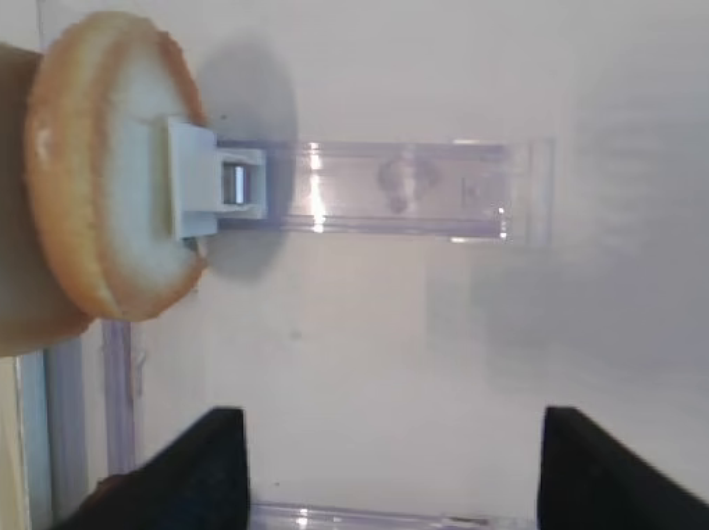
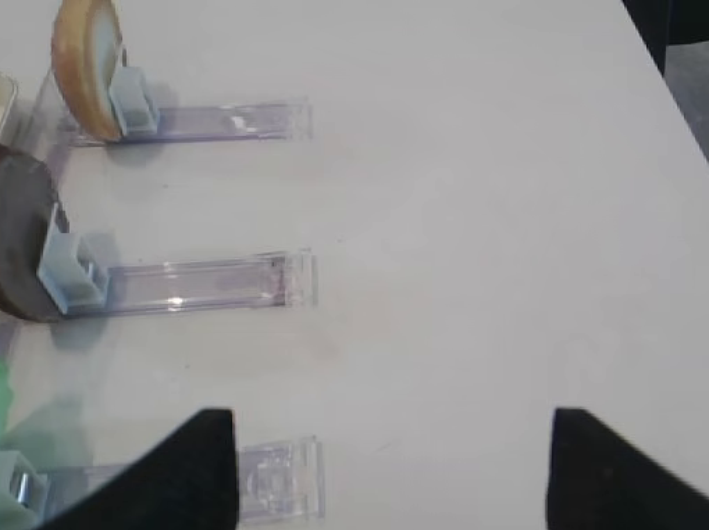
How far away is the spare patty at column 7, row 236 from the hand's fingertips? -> 28.1 centimetres
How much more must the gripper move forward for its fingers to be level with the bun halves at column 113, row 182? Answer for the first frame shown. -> 8.0 centimetres
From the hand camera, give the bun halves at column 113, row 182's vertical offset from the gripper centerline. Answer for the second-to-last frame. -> up 3.3 centimetres
